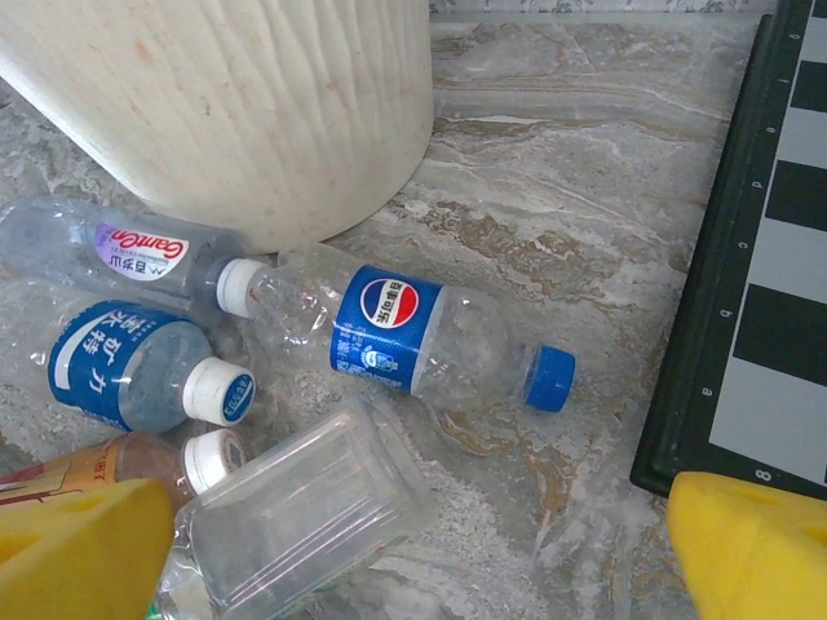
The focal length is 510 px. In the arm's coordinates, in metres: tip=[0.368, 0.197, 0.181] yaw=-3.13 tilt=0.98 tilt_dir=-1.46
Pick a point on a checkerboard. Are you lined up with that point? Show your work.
Checkerboard: pixel (777, 258)
Going straight down, the gripper lands at: (475, 561)
Offset right in the picture ~ 0.153 m
Offset up in the picture ~ 0.119 m
Picture right, in the arm's axes = (cos(yaw), sin(yaw)) = (cos(-3.13), sin(-3.13)) = (-1.000, -0.012)
Picture up, in the arm's axes = (-sin(yaw), cos(yaw)) = (0.012, -1.000)
Move = offset right * picture right + offset up * picture up = 0.153 * (-1.000, -0.012) + 0.119 * (0.012, -1.000) = (-0.152, -0.121) m
Target = tip + move = (0.368, 0.197) + (-0.152, -0.121) = (0.216, 0.076) m
Length of the move = sqrt((-0.152)**2 + (-0.121)**2) = 0.194 m
Lined up (within 0.02 m)? 0.194 >= 0.02, so no
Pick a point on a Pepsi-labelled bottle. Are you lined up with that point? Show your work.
Pepsi-labelled bottle: pixel (401, 336)
Going straight down, the gripper lands at: (475, 561)
Offset right in the picture ~ -0.022 m
Offset up in the picture ~ 0.088 m
Picture right, in the arm's axes = (cos(yaw), sin(yaw)) = (cos(-3.13), sin(-3.13)) = (-1.000, -0.012)
Picture up, in the arm's axes = (-sin(yaw), cos(yaw)) = (0.012, -1.000)
Move = offset right * picture right + offset up * picture up = -0.022 * (-1.000, -0.012) + 0.088 * (0.012, -1.000) = (0.023, -0.088) m
Target = tip + move = (0.368, 0.197) + (0.023, -0.088) = (0.391, 0.109) m
Length of the move = sqrt(0.023**2 + (-0.088)**2) = 0.091 m
Lined up (within 0.02 m)? 0.091 >= 0.02, so no
